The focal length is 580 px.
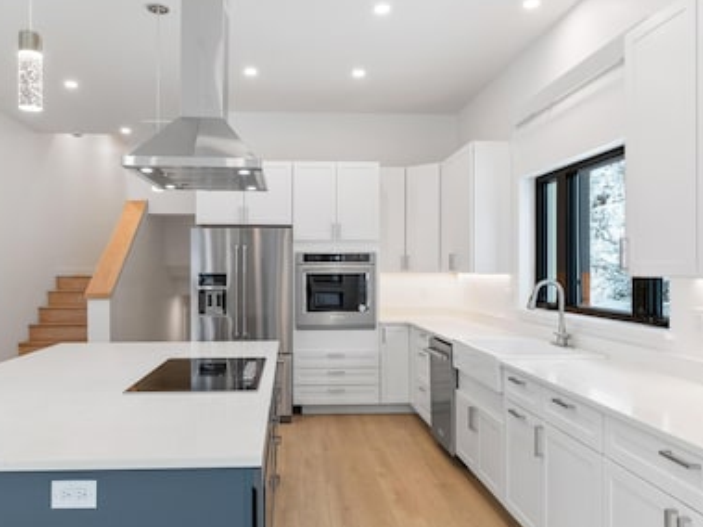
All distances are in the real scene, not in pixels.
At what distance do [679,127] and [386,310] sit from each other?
380cm

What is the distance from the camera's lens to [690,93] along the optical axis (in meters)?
2.17

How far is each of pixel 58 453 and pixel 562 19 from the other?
12.4 ft

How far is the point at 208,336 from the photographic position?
4854 millimetres

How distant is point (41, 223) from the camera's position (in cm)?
657

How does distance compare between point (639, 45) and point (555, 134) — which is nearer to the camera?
point (639, 45)

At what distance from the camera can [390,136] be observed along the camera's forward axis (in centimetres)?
597

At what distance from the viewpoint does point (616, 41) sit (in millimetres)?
2986

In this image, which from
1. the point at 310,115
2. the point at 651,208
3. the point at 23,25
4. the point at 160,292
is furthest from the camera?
the point at 160,292

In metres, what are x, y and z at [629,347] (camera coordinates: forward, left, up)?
(2.98, -1.36, -0.42)

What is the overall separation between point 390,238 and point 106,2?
10.1 ft

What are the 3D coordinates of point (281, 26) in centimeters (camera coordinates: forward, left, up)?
(379, 47, 153)

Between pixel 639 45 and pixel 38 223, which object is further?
pixel 38 223

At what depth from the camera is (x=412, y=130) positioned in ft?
19.7

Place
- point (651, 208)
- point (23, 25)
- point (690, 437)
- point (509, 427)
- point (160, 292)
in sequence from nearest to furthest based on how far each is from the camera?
point (690, 437) < point (651, 208) < point (509, 427) < point (23, 25) < point (160, 292)

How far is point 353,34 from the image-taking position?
3.95 meters

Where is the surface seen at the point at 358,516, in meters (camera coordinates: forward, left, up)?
(3.12, -0.03, -1.38)

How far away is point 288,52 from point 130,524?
3.58 metres

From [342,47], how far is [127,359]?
8.61ft

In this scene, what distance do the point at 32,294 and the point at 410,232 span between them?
4.30 m

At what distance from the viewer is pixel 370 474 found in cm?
379

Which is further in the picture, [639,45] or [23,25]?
[23,25]

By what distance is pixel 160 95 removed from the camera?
5064 mm
